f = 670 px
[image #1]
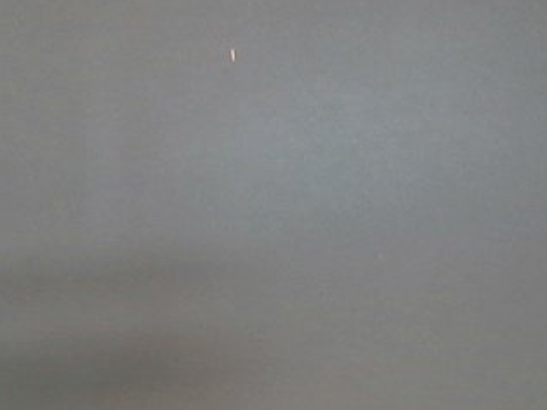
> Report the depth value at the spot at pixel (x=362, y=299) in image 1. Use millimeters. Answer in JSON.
{"answer_mm": 630}
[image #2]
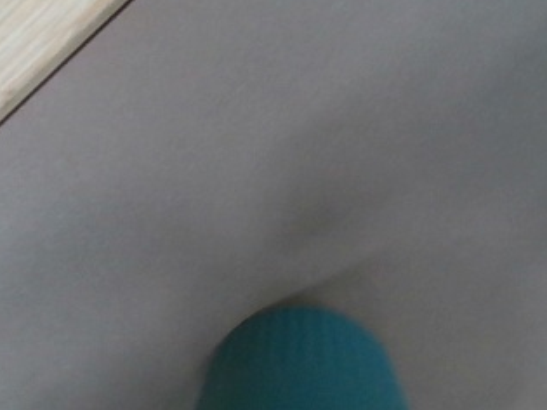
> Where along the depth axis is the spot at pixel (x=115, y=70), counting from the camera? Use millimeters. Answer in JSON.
{"answer_mm": 244}
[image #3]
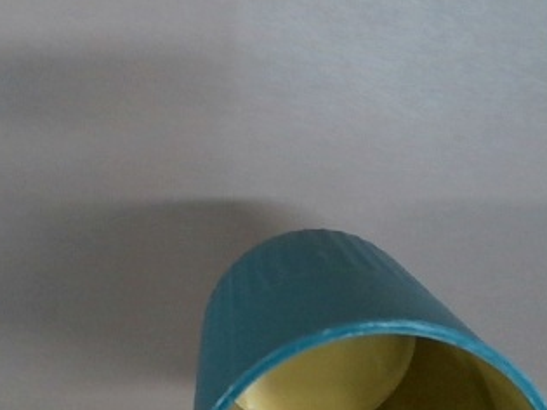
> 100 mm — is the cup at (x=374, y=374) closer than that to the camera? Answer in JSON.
{"answer": false}
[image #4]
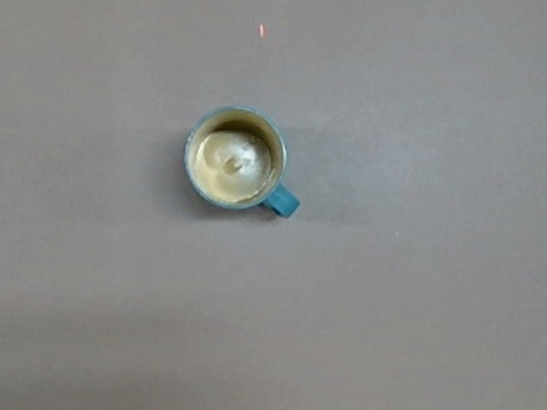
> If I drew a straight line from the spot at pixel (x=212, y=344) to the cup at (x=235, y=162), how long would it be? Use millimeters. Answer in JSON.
{"answer_mm": 174}
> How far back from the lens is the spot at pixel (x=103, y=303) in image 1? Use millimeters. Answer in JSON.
{"answer_mm": 615}
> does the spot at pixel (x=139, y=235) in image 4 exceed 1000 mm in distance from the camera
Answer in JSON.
{"answer": false}
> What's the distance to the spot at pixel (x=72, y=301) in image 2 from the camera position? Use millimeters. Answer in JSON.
{"answer_mm": 261}
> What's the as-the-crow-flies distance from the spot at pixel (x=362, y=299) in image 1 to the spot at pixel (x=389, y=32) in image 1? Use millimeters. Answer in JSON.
{"answer_mm": 248}
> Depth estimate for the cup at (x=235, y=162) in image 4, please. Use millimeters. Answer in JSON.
{"answer_mm": 634}
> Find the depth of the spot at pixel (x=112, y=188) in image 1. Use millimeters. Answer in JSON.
{"answer_mm": 613}
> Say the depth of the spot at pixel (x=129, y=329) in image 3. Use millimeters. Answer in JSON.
{"answer_mm": 305}
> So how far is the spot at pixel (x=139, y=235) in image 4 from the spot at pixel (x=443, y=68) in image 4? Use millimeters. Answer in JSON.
{"answer_mm": 329}
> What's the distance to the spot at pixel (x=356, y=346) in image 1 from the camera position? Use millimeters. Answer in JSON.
{"answer_mm": 631}
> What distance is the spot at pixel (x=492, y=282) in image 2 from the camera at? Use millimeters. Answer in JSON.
{"answer_mm": 257}
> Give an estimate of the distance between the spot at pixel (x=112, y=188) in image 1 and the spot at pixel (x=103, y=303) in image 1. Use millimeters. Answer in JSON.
{"answer_mm": 107}
